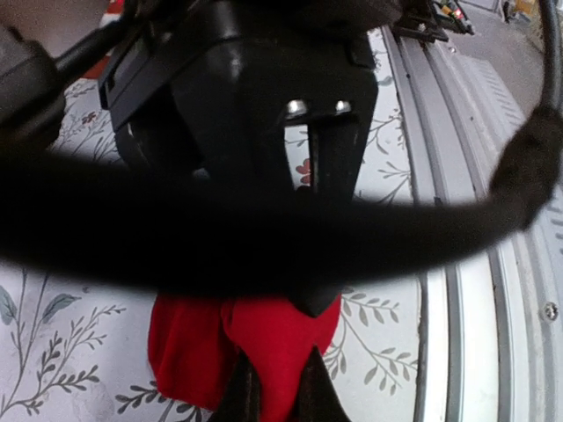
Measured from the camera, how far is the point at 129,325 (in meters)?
0.115

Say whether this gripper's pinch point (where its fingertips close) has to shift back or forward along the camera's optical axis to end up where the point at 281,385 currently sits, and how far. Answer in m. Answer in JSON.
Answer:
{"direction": "back", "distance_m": 0.022}

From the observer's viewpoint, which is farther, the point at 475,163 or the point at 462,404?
the point at 475,163

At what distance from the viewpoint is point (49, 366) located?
0.100 metres

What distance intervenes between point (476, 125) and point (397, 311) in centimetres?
16.3

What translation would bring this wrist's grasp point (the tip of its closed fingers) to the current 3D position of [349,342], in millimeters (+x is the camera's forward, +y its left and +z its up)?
(18, -28, -3)

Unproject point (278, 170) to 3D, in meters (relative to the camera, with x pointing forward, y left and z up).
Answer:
(0.063, 0.000, 0.008)

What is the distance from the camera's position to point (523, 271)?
12.2cm

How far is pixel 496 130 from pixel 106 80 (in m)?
0.253

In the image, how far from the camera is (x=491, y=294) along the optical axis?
0.118m

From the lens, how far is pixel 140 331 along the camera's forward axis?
0.114 meters

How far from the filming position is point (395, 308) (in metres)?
0.119

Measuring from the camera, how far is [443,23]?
325mm

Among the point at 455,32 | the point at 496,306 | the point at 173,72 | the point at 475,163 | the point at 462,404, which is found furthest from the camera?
the point at 455,32

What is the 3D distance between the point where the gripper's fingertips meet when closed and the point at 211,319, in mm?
30

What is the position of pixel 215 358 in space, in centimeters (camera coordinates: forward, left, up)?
(9.9, 2.3, -5.5)

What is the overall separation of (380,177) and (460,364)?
106 mm

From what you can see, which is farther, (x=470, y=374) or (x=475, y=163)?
(x=475, y=163)

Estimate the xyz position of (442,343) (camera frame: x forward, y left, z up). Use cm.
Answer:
(10.8, -7.1, -5.9)

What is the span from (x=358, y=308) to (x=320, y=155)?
0.221ft

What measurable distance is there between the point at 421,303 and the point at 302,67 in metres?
0.112

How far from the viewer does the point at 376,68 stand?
0.233 meters

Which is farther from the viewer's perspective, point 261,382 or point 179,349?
point 179,349

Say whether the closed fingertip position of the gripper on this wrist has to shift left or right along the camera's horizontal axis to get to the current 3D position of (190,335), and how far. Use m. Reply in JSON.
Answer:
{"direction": "left", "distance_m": 0.034}

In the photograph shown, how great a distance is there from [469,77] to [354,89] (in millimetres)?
244

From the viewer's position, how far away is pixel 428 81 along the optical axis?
22.3 centimetres

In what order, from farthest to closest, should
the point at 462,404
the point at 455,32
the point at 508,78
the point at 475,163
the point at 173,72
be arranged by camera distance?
the point at 455,32
the point at 508,78
the point at 475,163
the point at 462,404
the point at 173,72
